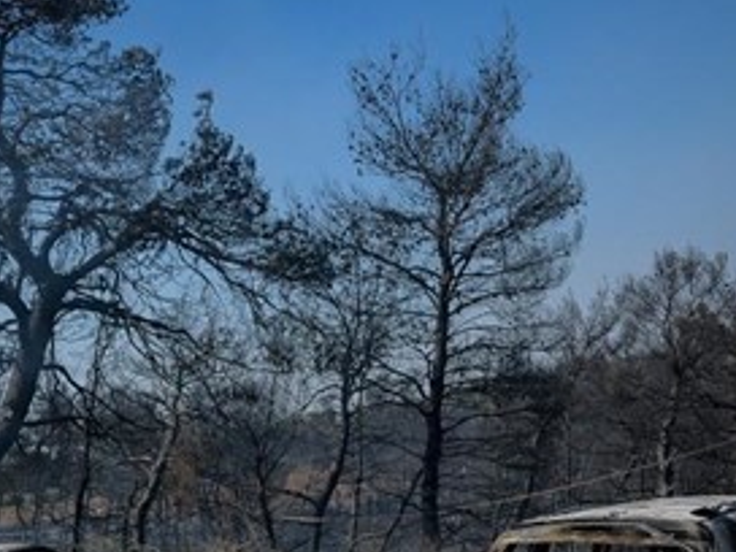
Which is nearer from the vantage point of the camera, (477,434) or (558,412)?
(558,412)

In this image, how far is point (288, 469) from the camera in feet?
119

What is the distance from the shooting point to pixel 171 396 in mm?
23100

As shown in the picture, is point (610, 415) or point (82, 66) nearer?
point (82, 66)

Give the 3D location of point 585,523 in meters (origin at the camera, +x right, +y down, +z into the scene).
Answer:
(1.34, 1.53, 5.94)

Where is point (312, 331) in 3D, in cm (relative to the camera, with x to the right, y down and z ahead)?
(-107, 106, 1805)

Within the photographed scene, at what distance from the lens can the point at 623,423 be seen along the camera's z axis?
32.3 metres

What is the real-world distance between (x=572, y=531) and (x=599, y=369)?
29523 millimetres

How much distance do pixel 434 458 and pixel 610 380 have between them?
13135 mm

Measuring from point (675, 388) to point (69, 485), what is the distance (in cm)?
2202

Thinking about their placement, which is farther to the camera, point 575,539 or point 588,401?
point 588,401

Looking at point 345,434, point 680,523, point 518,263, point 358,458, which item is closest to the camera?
point 680,523

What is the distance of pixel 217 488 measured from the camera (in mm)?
28814

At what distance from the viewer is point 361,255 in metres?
22.1

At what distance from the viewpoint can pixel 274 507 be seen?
3846 centimetres

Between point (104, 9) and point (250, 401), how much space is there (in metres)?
7.74

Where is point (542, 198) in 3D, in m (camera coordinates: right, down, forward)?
(4.07, -1.80, 22.68)

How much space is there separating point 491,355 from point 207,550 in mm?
9855

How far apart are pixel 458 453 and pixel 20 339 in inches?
443

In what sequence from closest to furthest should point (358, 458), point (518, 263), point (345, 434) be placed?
point (518, 263)
point (345, 434)
point (358, 458)

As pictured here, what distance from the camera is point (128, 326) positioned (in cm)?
1758

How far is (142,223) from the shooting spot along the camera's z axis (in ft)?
55.4

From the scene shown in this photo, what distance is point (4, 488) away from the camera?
30.6m
